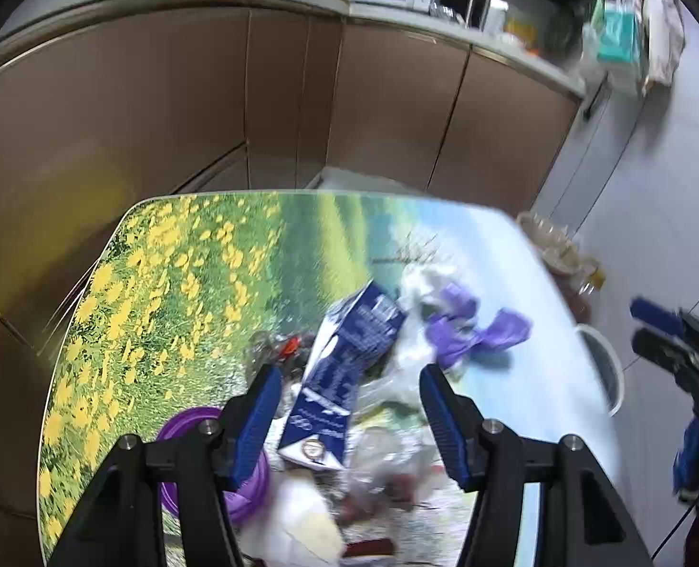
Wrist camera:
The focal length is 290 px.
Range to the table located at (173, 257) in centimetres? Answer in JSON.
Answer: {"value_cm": 27.6}
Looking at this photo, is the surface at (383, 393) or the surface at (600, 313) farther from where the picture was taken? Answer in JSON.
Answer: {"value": "surface at (600, 313)"}
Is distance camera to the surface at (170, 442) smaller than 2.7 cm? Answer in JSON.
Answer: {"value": false}
